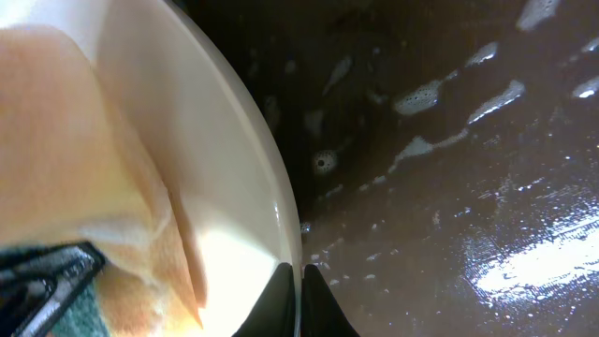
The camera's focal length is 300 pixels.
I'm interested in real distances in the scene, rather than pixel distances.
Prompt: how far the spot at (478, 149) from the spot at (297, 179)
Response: They're about 52 millimetres apart.

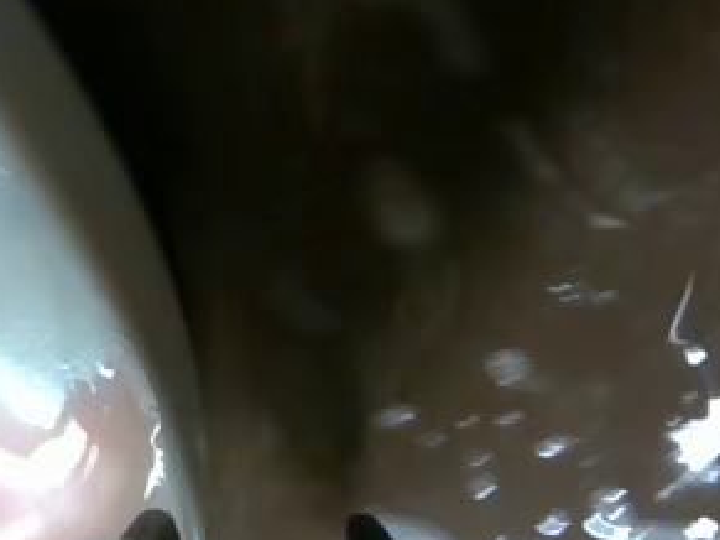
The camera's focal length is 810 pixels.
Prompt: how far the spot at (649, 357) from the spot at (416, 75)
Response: They're about 35 millimetres apart.

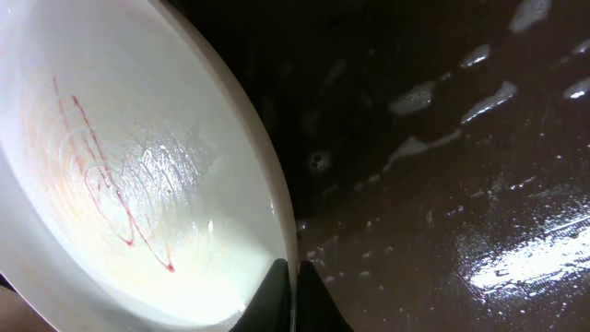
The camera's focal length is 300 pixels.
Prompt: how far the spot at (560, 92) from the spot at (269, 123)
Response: They're about 74 millimetres apart.

